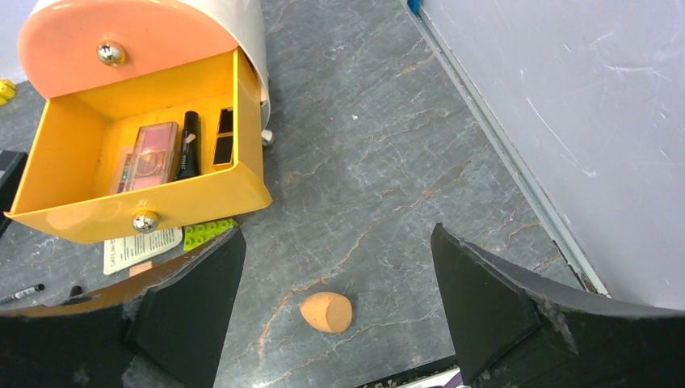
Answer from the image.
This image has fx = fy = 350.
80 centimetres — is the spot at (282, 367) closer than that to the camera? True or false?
True.
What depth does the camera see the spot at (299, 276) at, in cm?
Estimated at 40.9 centimetres.
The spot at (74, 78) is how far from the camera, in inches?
Roughly 13.6 inches from the viewpoint.
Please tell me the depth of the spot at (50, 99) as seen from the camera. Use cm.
Looks like 36.7 centimetres.
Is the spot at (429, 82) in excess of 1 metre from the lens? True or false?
False.
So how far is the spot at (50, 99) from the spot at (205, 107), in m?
I'd say 0.154 metres.
